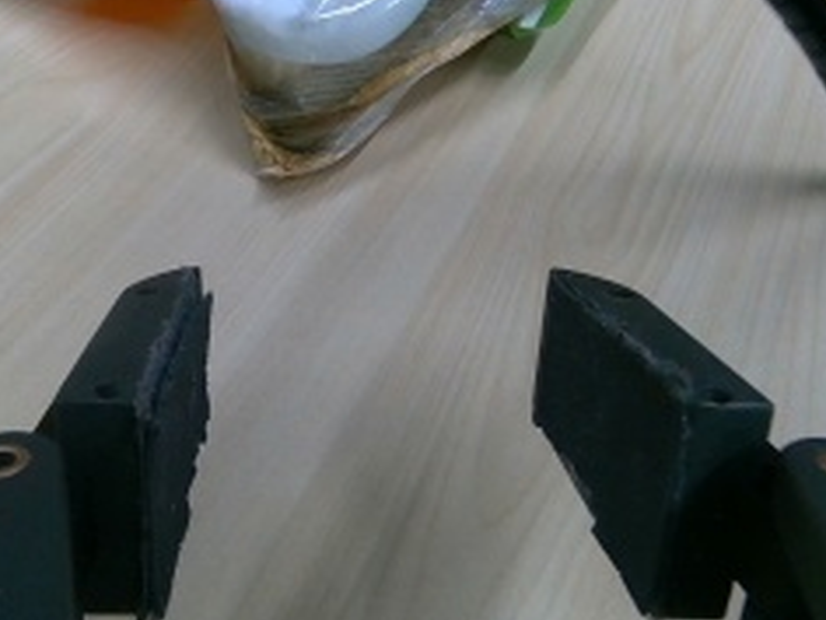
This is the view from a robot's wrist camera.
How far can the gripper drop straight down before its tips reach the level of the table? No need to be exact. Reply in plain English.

I'd estimate 70 mm.

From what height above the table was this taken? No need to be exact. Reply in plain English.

It's 163 mm up.

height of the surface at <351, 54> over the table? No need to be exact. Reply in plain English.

It's 26 mm up.

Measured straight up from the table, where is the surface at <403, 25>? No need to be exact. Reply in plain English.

It's 30 mm up.

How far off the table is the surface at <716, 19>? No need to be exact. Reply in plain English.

Its height is 0 mm.

